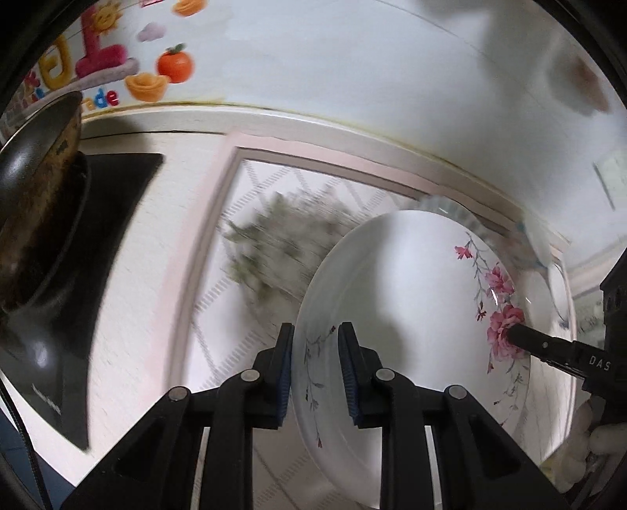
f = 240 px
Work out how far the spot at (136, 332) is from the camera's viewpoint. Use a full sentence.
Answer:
The z-distance from the camera to the spot at (136, 332) is 19.5 centimeters.
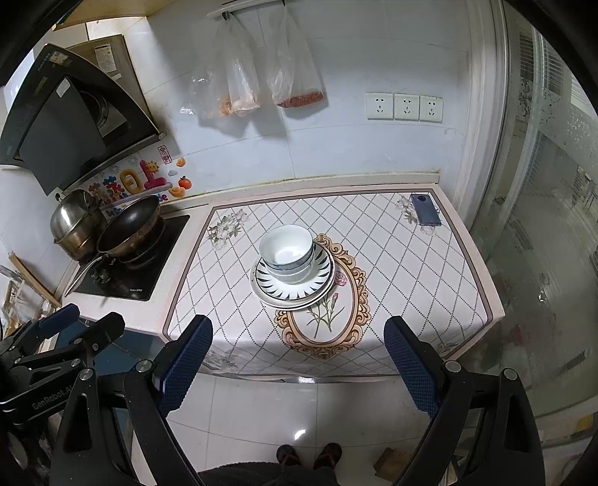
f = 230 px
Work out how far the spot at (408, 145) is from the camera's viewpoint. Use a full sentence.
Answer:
The z-distance from the camera to the spot at (408, 145) is 66.8 centimeters.
